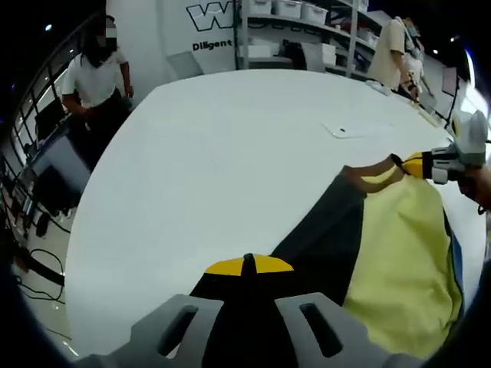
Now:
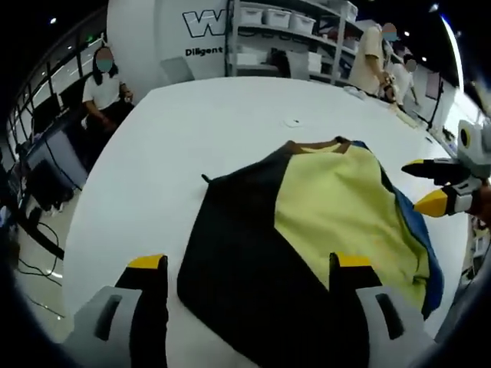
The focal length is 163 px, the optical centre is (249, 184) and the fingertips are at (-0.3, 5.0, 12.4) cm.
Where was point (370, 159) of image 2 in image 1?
[437, 195]
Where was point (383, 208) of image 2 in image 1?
[438, 253]
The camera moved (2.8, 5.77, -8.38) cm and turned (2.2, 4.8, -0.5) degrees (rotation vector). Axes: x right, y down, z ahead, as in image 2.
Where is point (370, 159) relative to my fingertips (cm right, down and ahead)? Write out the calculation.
Same point in image 1: (437, 195)
Lens distortion: too large to triangulate
Estimated depth ≈ 21.4 cm
Right of the camera ≈ 20.3 cm
Down from the camera ≈ -4.2 cm
From the fingertips = (right, down, depth) - fingertips = (20.3, -4.2, 21.4) - (-0.3, 5.0, 12.4) = (20.6, -9.2, 9.0) cm
Would the fingertips close on that exact spot? no
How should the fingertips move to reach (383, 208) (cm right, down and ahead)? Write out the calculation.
Same point in image 1: (438, 253)
Lens distortion: too large to triangulate
Estimated depth ≈ 17.2 cm
Right of the camera ≈ 19.3 cm
Down from the camera ≈ 3.4 cm
From the fingertips = (right, down, depth) - fingertips = (19.3, 3.4, 17.2) - (-0.3, 5.0, 12.4) = (19.6, -1.6, 4.8) cm
Would the fingertips close on that exact spot? no
